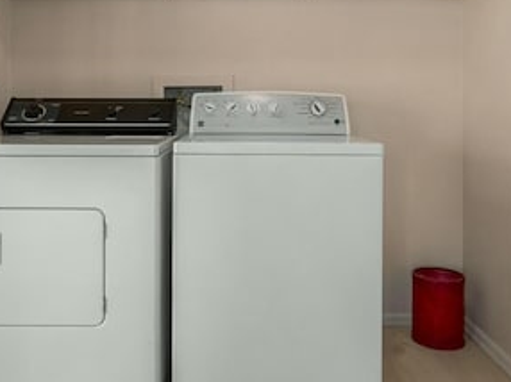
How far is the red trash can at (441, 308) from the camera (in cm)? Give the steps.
Edge pixels: (438, 266), (438, 350)
Real span: about 35.5 cm
Span in pixels = 350 - 266 = 84 px
Focal length: about 580 px
Distance from the camera = focal length * real span / span in pixels = 580 * 35.5 / 84 = 245.1 cm
